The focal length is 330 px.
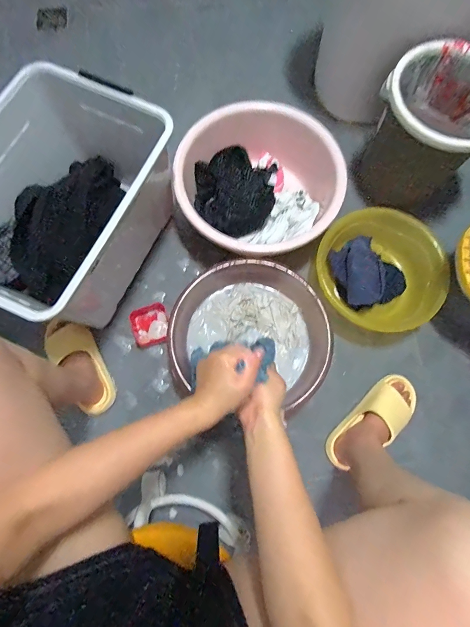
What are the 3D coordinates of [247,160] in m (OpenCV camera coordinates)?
(0.031, -0.385, 0.828)

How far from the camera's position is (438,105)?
2.504ft

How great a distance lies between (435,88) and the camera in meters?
0.744

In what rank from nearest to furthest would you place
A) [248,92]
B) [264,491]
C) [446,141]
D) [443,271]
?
[264,491] < [446,141] < [443,271] < [248,92]

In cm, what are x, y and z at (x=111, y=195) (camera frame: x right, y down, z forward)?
(-28.6, -27.4, 76.2)

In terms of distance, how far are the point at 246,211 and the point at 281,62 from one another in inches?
29.66

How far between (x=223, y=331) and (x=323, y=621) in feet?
1.749

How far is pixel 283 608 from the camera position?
12.12 inches

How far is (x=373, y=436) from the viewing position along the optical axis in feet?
2.232

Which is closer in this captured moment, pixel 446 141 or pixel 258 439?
pixel 258 439

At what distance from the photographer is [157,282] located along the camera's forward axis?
32.86 inches

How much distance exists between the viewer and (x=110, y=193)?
758 millimetres

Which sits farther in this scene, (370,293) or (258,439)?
(370,293)

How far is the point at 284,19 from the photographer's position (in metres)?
1.081

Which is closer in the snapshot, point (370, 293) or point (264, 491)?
point (264, 491)

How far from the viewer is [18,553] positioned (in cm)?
29.7

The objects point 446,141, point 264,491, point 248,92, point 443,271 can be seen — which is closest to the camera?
point 264,491

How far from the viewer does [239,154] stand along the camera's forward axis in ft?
2.722

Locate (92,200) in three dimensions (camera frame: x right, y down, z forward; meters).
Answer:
(-0.320, -0.254, 0.741)

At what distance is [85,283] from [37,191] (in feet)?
0.688

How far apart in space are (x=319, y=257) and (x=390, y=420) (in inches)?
15.75

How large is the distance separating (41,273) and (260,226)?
0.514m

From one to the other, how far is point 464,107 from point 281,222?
1.571 feet
